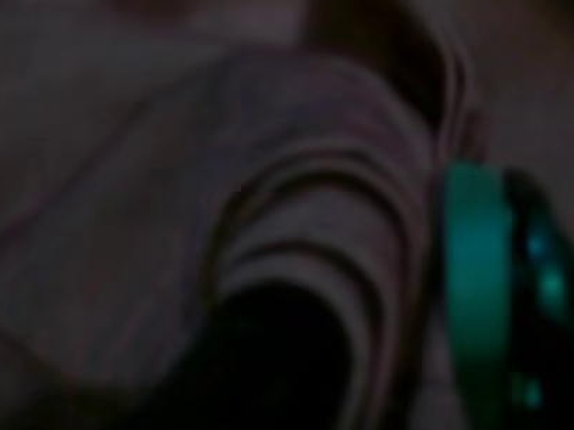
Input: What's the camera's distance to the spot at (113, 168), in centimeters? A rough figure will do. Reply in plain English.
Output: Measured from the camera, the spot at (113, 168) is 14 centimeters away.
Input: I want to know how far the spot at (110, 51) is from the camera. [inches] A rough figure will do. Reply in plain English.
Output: The camera is separated from the spot at (110, 51) by 6 inches.
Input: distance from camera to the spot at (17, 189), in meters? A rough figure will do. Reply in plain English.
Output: The distance from the camera to the spot at (17, 189) is 0.14 meters.
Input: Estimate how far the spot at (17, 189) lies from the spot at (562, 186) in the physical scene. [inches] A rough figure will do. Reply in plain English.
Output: As the crow flies, the spot at (562, 186) to the spot at (17, 189) is 4 inches.
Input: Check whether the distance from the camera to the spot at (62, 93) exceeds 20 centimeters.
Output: No
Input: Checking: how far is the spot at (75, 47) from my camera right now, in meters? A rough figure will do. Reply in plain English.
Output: Relative to the camera, the spot at (75, 47) sits at a depth of 0.15 meters.
